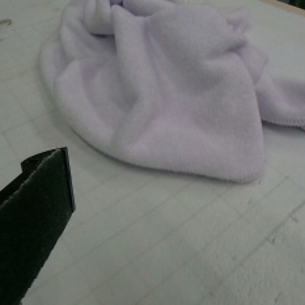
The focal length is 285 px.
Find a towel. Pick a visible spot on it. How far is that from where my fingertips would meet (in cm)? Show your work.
Where the fingertips would meet: at (192, 169), depth ≈ 11.2 cm
Towel: at (181, 89), depth ≈ 21.7 cm
Ahead = object depth - fingertip depth = 21.7 - 11.2 = 10.5 cm
Right of the fingertips ≈ 0.0 cm
Down from the fingertips ≈ -5.3 cm
Straight-line distance = sqrt(ahead^2 + right^2 + down^2) = sqrt(10.5^2 + 0.0^2 + (-5.3)^2) = 11.8 cm
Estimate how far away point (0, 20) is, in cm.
39.2
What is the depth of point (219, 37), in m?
0.207
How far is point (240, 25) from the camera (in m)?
0.362
